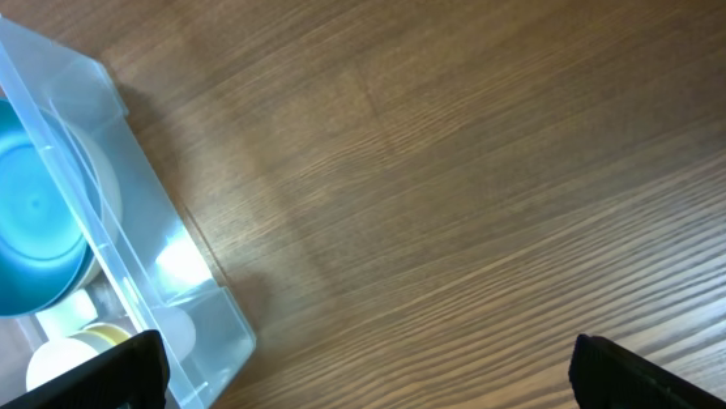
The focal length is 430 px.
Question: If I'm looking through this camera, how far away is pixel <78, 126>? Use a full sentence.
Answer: Pixel <78, 126> sits 36 cm from the camera.

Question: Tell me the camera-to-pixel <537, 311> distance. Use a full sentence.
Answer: Pixel <537, 311> has a depth from the camera of 37 cm.

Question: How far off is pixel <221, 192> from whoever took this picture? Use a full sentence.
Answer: The distance between the lens and pixel <221, 192> is 42 cm.

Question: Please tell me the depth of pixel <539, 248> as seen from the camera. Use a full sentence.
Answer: Pixel <539, 248> has a depth from the camera of 36 cm.

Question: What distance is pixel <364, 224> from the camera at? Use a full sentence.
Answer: The distance from the camera to pixel <364, 224> is 40 cm.

